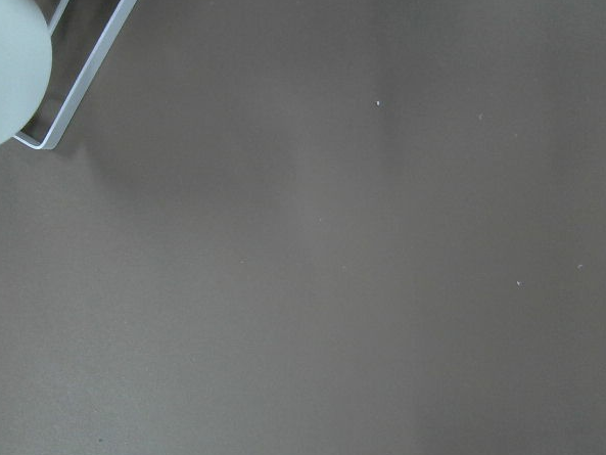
Q: I need the actual distance from the spot at (312, 391) to the spot at (386, 186), not the on-screen one.
A) 25 centimetres
B) 14 centimetres
A: B
Q: Is the spot at (255, 174) less than 70 centimetres away from where the picture was taken?
A) Yes
B) No
A: A
Q: Say whether the spot at (487, 2) is located less than 10 centimetres from the camera that shot this.
A) Yes
B) No
A: B
Q: Say how far the spot at (208, 127) is from the spot at (308, 13).
A) 17 centimetres
B) 8 centimetres
A: B
Q: how far away is the spot at (308, 13) from the camera in this shot
A) 77 centimetres
B) 27 centimetres
C) 45 centimetres
A: B
Q: Checking: how far is the spot at (487, 2) from the spot at (342, 95)?
A) 6 centimetres
B) 10 centimetres
C) 3 centimetres
D) 17 centimetres
A: B
Q: Determine whether the spot at (342, 95) is located at a distance greater than 10 centimetres from the camera.
A) Yes
B) No
A: A
Q: distance from camera to the spot at (386, 186)?
A) 49 centimetres
B) 28 centimetres
A: B
